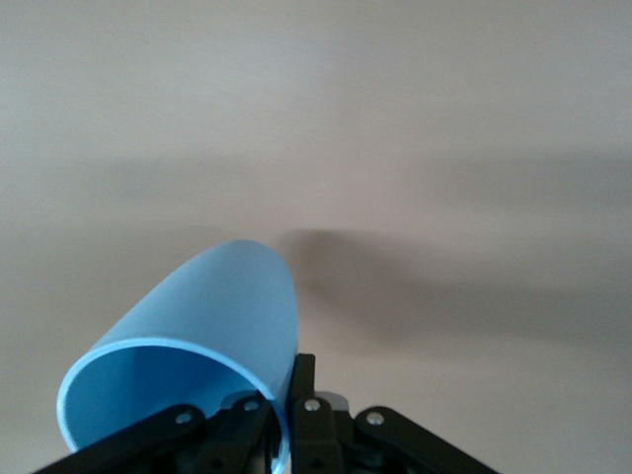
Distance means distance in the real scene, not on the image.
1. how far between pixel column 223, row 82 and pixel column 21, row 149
17.7 cm
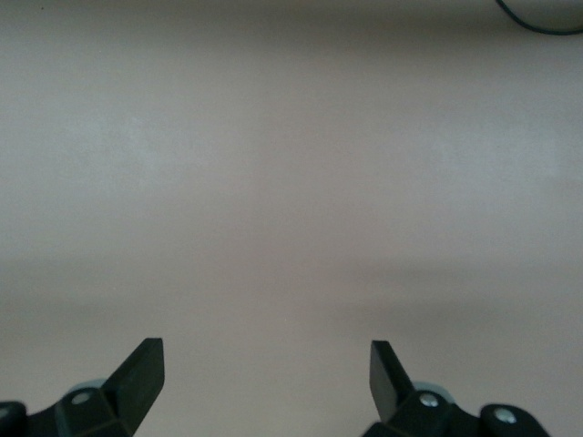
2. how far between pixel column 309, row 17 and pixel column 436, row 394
55.9 cm
